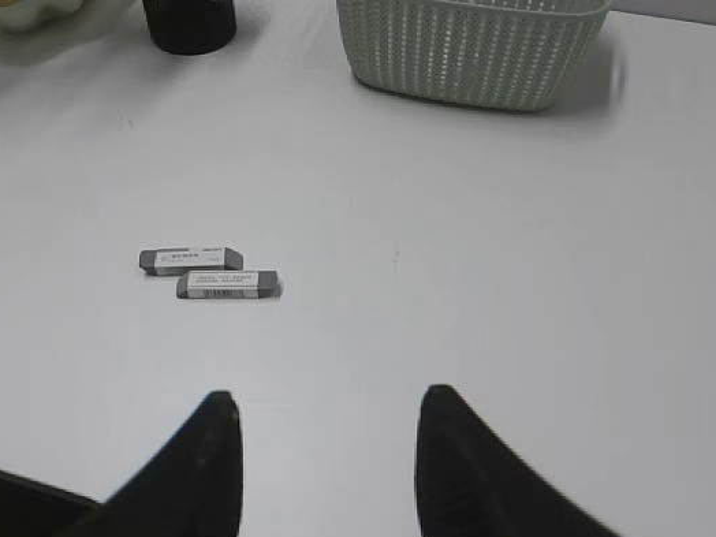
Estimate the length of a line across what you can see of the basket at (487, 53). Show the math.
True span ≈ 17.2 cm
Edges: (347, 55), (581, 55)
Span in pixels = 581 - 347 = 234 px
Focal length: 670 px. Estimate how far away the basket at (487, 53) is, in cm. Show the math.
Distance = focal length * true span / span in pixels = 670 * 17.2 / 234 = 49.2 cm
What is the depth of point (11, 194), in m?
0.475
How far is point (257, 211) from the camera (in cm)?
46.3
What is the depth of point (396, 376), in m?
0.385
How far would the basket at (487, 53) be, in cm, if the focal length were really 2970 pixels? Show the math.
Distance = focal length * true span / span in pixels = 2970 * 17.2 / 234 = 218.3 cm
